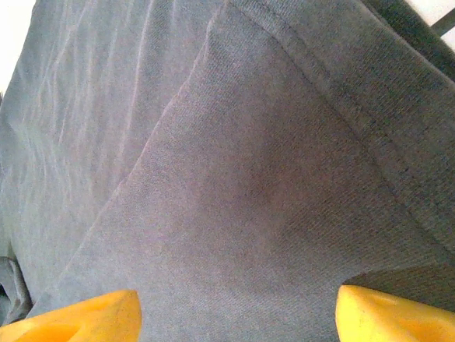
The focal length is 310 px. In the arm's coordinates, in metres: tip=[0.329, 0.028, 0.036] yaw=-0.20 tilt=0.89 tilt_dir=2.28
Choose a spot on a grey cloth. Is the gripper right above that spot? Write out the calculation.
Grey cloth: pixel (233, 160)
Going straight down, the gripper lands at: (283, 287)
Gap right in the image ≈ -0.021 m
Gap up in the image ≈ 0.048 m
Image right, in the arm's axes = (cos(yaw), sin(yaw)) = (cos(-0.20), sin(-0.20)) = (0.980, -0.199)
Image up, in the arm's axes = (-sin(yaw), cos(yaw)) = (0.199, 0.980)
Move = gap right × image right + gap up × image up = -0.021 × (0.980, -0.199) + 0.048 × (0.199, 0.980) = (-0.011, 0.051) m
Goal = tip + move = (0.329, 0.028) + (-0.011, 0.051) = (0.318, 0.079) m
Distance to move = √((-0.011)² + 0.051²) = 0.052 m
Lined up (within 0.02 m)? 0.052 ≥ 0.02, so no
